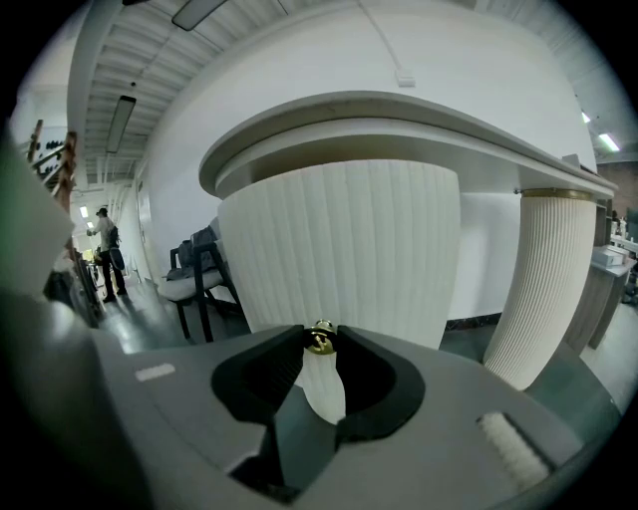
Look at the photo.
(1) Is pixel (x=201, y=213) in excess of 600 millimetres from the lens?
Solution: yes
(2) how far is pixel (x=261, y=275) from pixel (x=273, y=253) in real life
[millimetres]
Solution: 23 millimetres
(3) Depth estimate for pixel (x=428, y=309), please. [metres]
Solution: 0.105 metres
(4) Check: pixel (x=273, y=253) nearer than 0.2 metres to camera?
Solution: yes
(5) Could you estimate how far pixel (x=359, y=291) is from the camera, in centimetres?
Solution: 10.2 centimetres
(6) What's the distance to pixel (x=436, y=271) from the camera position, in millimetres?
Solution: 100 millimetres
